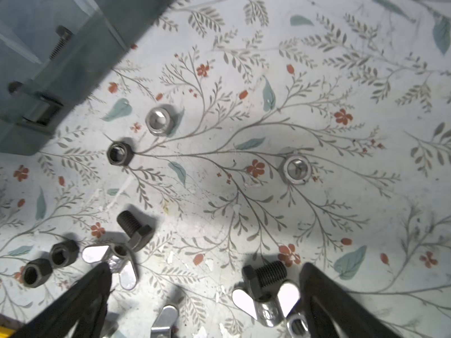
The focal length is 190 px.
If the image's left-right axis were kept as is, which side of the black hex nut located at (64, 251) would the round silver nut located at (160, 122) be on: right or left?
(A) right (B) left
A

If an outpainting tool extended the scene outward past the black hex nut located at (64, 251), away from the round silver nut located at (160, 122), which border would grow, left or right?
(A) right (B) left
B

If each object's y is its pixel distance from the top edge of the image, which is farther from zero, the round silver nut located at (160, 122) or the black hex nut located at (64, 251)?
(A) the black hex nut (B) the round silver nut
A

